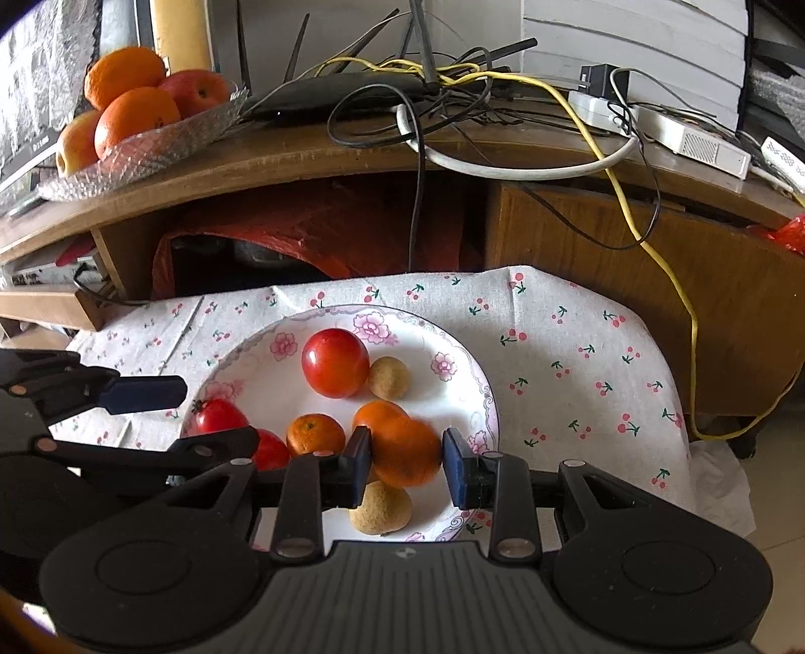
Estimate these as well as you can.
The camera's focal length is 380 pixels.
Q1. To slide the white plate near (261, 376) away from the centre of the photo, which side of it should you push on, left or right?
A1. right

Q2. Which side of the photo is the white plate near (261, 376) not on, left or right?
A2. right

